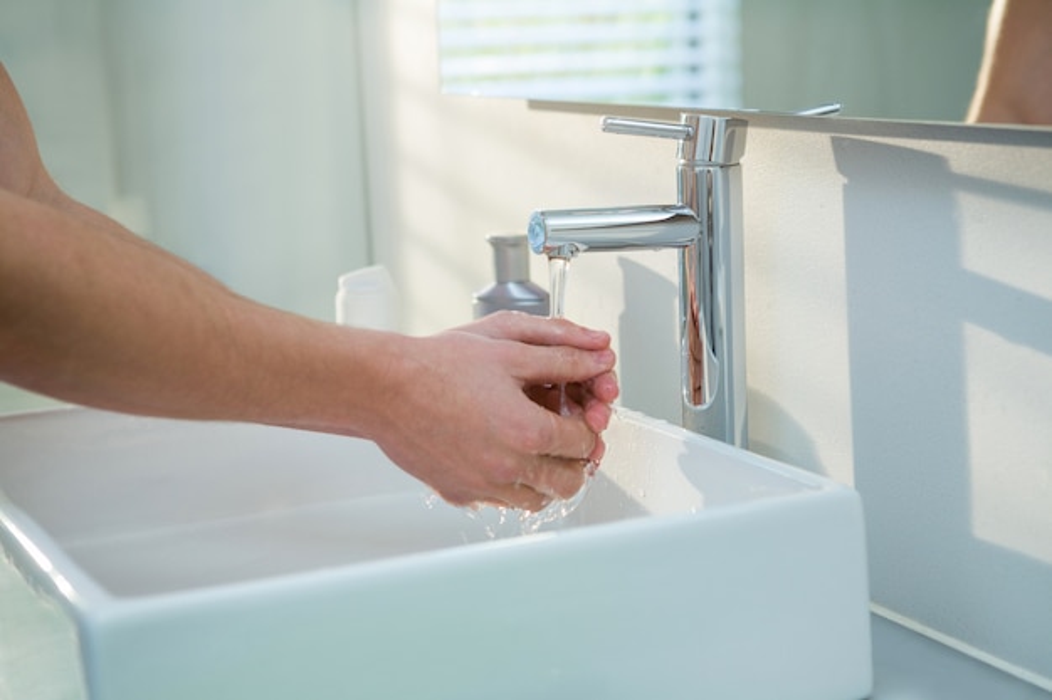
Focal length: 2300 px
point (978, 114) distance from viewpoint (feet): 4.2
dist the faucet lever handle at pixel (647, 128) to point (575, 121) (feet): 1.1
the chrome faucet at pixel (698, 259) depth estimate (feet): 4.7
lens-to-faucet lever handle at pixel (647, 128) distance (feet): 4.6
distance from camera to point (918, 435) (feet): 4.5
